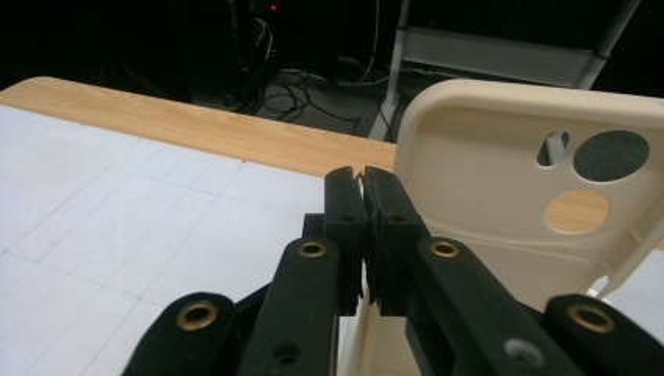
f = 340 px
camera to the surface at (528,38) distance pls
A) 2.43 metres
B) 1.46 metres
B

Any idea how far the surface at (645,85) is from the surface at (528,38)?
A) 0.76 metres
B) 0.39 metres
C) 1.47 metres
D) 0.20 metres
A

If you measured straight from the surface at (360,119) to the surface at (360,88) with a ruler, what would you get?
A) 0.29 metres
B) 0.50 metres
A

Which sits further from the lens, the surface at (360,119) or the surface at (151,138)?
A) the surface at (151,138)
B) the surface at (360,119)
B

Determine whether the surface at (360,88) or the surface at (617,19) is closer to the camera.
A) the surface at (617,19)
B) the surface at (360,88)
A

